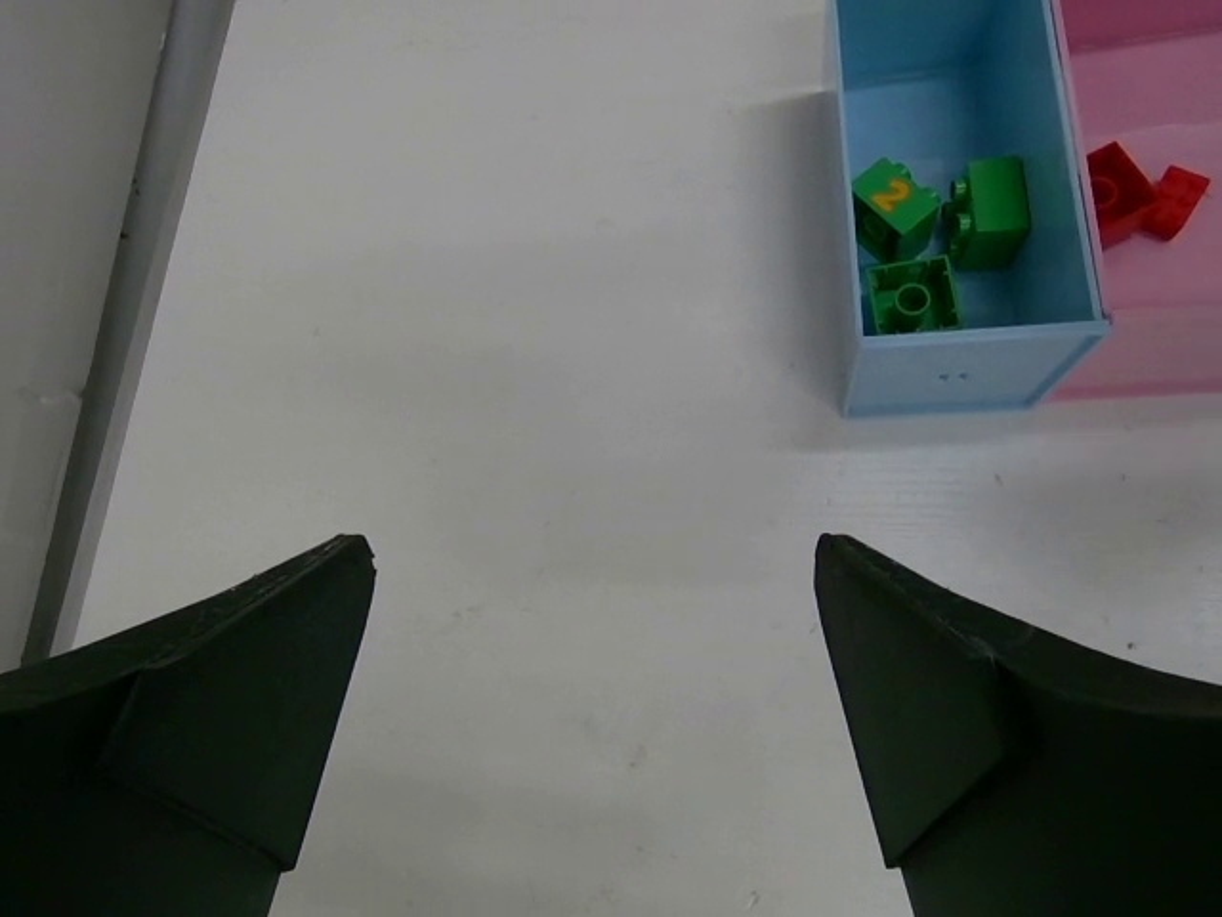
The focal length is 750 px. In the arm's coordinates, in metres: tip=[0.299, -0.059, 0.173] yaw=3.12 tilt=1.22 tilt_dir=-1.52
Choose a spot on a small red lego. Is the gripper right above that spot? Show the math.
Small red lego: at (1180, 190)
Spot straight below the gripper: (685, 633)
Error right in the picture ≈ 0.206 m
Error up in the picture ≈ 0.162 m
Picture right, in the arm's axes = (cos(yaw), sin(yaw)) = (cos(3.12), sin(3.12)) = (-1.000, 0.022)
Picture up, in the arm's axes = (-sin(yaw), cos(yaw)) = (-0.022, -1.000)
Move = error right × picture right + error up × picture up = 0.206 × (-1.000, 0.022) + 0.162 × (-0.022, -1.000) = (-0.210, -0.157) m
Target = tip + move = (0.299, -0.059) + (-0.210, -0.157) = (0.089, -0.216) m
Distance to move = √((-0.210)² + (-0.157)²) = 0.262 m
Lined up (within 0.02 m)? 0.262 ≥ 0.02, so no
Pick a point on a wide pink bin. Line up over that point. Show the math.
Wide pink bin: at (1142, 67)
Spot straight below the gripper: (685, 633)
Error right in the picture ≈ 0.208 m
Error up in the picture ≈ 0.230 m
Picture right, in the arm's axes = (cos(yaw), sin(yaw)) = (cos(3.12), sin(3.12)) = (-1.000, 0.022)
Picture up, in the arm's axes = (-sin(yaw), cos(yaw)) = (-0.022, -1.000)
Move = error right × picture right + error up × picture up = 0.208 × (-1.000, 0.022) + 0.230 × (-0.022, -1.000) = (-0.213, -0.225) m
Target = tip + move = (0.299, -0.059) + (-0.213, -0.225) = (0.086, -0.284) m
Distance to move = √((-0.213)² + (-0.225)²) = 0.310 m
Already lined up (within 0.02 m)? 0.310 ≥ 0.02, so no
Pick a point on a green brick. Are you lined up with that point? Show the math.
Green brick: at (986, 214)
Spot straight below the gripper: (685, 633)
Error right in the picture ≈ 0.127 m
Error up in the picture ≈ 0.149 m
Picture right, in the arm's axes = (cos(yaw), sin(yaw)) = (cos(3.12), sin(3.12)) = (-1.000, 0.022)
Picture up, in the arm's axes = (-sin(yaw), cos(yaw)) = (-0.022, -1.000)
Move = error right × picture right + error up × picture up = 0.127 × (-1.000, 0.022) + 0.149 × (-0.022, -1.000) = (-0.130, -0.146) m
Target = tip + move = (0.299, -0.059) + (-0.130, -0.146) = (0.169, -0.205) m
Distance to move = √((-0.130)² + (-0.146)²) = 0.195 m
Lined up (within 0.02 m)? 0.195 ≥ 0.02, so no
